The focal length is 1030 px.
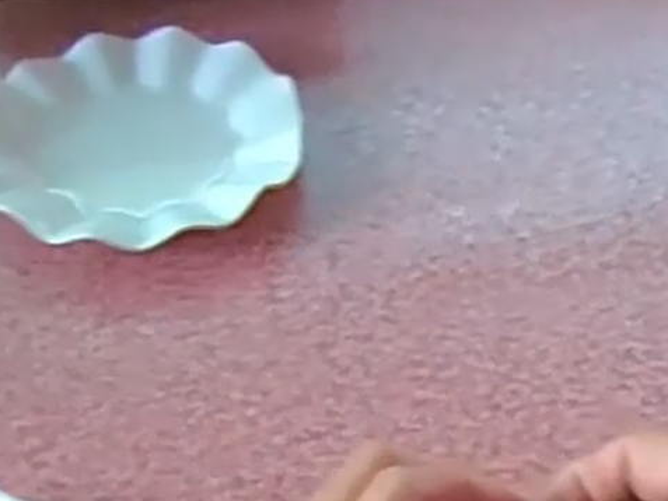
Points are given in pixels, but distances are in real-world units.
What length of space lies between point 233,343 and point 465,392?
11.4 centimetres

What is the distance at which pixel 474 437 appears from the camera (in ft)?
1.534

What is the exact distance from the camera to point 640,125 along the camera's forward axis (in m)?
0.621

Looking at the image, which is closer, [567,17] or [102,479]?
[102,479]

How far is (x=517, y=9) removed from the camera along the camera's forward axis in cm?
70.2

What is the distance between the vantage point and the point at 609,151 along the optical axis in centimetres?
60.5

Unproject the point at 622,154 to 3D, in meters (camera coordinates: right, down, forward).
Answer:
(0.163, -0.053, 0.603)

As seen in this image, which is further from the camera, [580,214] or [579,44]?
[579,44]

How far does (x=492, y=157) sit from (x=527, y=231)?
0.204 feet

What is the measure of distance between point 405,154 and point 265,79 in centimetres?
9.5

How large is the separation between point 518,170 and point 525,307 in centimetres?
10.5

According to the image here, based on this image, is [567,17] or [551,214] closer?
[551,214]

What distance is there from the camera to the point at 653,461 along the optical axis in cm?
31.3

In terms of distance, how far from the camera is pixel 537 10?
2.303ft

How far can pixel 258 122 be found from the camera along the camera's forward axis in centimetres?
60.1

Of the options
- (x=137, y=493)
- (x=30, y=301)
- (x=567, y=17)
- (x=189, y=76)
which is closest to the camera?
(x=137, y=493)

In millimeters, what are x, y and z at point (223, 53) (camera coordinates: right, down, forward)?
(-67, -118, 630)

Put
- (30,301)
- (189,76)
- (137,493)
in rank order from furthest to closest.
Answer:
(189,76) > (30,301) > (137,493)

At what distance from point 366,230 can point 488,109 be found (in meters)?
0.126

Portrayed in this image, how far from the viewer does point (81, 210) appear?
0.543 m

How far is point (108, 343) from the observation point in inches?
19.73

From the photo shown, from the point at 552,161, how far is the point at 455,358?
0.516 ft

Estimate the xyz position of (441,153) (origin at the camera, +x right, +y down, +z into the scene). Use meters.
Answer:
(0.061, -0.055, 0.605)
